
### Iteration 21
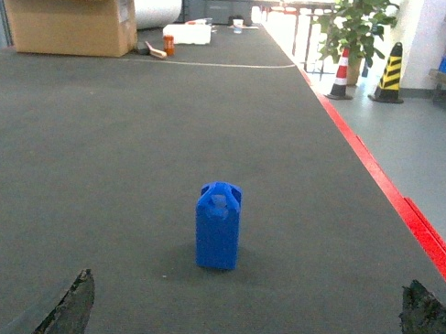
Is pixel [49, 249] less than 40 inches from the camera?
Yes

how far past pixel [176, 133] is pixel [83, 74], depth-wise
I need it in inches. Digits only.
17.7

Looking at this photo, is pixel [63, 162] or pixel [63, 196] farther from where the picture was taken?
pixel [63, 162]


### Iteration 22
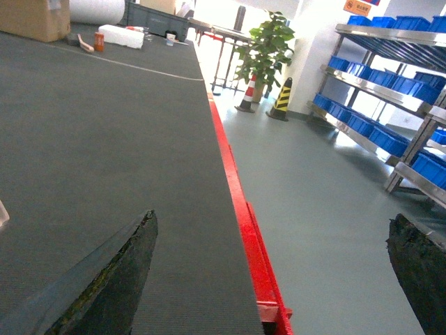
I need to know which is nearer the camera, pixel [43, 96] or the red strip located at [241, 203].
red strip located at [241, 203]

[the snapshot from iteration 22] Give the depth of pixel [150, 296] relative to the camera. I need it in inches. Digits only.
12.4


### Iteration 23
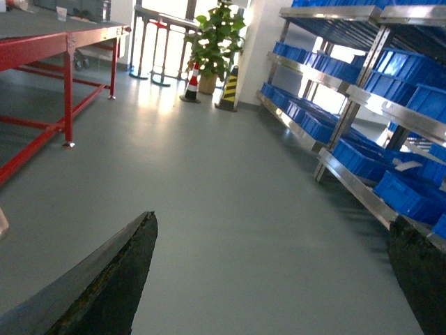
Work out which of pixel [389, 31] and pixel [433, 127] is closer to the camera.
pixel [433, 127]

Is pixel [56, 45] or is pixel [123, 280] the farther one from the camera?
pixel [56, 45]

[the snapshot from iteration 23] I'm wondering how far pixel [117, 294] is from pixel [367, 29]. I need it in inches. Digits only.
115.9


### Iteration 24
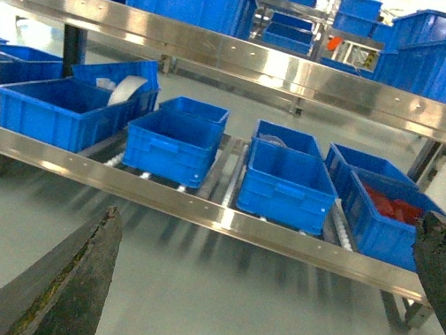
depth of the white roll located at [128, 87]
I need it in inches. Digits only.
65.0

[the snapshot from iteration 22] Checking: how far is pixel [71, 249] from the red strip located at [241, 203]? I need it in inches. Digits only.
11.8

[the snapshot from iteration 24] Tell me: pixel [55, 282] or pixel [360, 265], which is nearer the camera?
pixel [55, 282]

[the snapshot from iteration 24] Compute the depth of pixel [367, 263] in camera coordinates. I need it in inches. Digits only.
49.4

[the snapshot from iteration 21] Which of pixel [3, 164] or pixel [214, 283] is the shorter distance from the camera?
pixel [214, 283]

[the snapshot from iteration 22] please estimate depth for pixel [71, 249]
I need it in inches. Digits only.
13.3

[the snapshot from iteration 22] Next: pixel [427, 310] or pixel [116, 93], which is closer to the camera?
pixel [427, 310]

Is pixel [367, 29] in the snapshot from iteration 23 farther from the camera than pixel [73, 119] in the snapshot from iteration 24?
Yes

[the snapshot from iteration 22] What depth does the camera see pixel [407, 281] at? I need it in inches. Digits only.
3.4

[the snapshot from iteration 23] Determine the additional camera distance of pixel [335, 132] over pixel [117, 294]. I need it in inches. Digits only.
95.3

